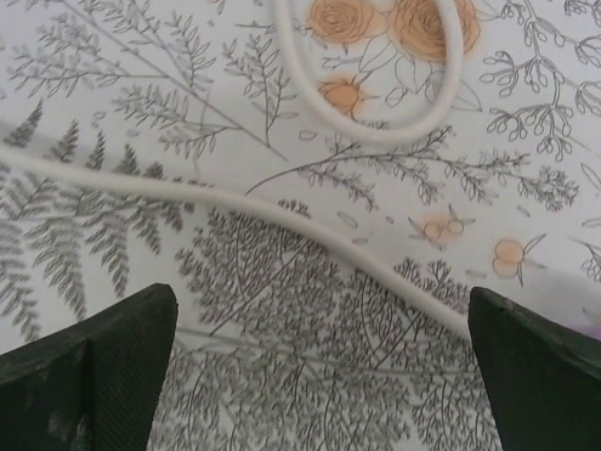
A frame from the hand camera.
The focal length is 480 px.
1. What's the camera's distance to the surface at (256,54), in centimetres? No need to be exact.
Roughly 21 cm.
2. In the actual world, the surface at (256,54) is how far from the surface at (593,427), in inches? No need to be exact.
It's about 7 in.
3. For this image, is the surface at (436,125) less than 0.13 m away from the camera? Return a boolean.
false
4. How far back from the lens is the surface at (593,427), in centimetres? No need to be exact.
It's roughly 8 cm from the lens.
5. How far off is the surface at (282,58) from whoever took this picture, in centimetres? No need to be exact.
Somewhere near 21 cm.
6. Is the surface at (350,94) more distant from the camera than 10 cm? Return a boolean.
true
